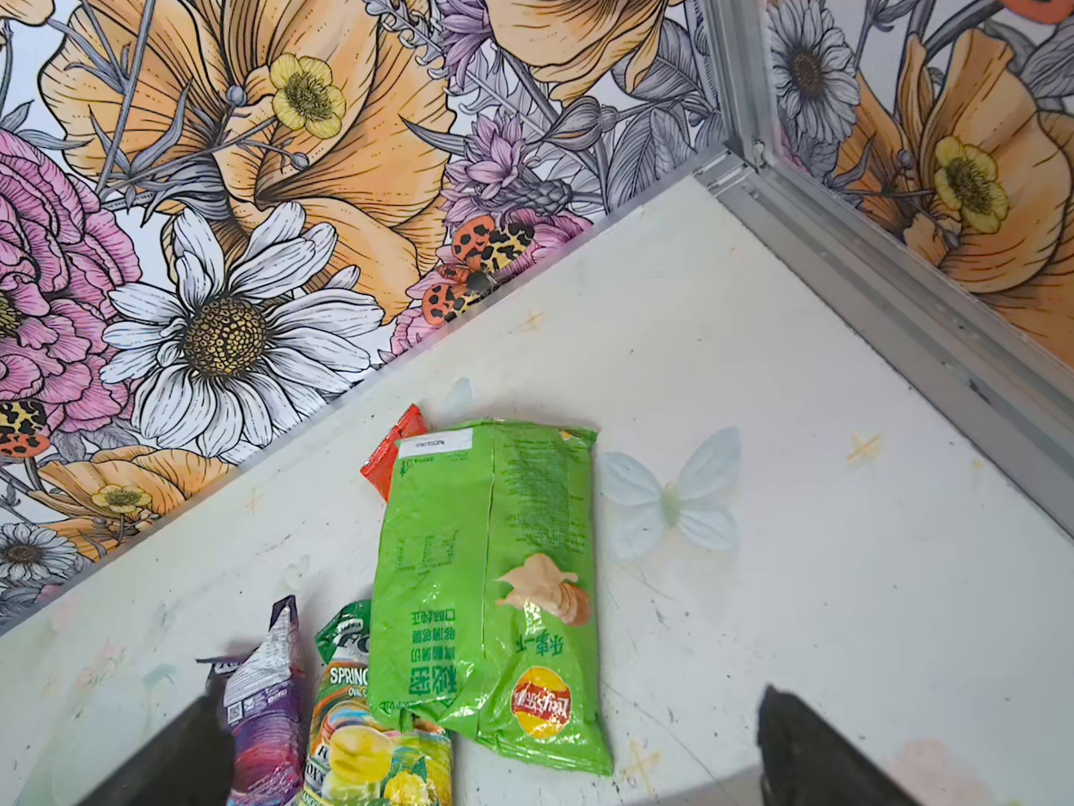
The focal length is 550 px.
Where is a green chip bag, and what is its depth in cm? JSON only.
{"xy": [484, 589], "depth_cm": 36.9}
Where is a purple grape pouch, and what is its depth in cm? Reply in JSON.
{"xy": [260, 704], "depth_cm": 42.8}
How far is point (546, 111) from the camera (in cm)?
51.9
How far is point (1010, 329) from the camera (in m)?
0.381
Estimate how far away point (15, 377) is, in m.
0.565
